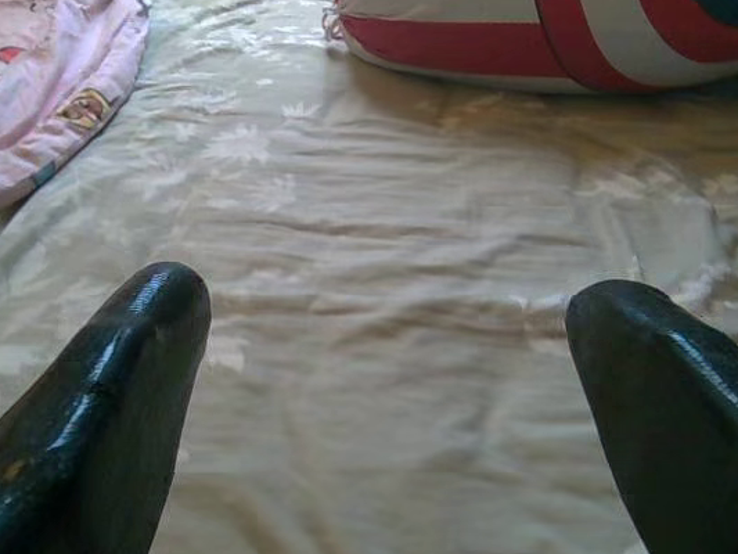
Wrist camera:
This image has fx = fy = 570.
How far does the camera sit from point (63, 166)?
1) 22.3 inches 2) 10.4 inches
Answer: 1
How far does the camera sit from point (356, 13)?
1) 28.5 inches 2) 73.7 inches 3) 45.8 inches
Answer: 1
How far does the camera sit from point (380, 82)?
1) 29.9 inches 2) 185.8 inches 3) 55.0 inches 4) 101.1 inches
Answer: 1
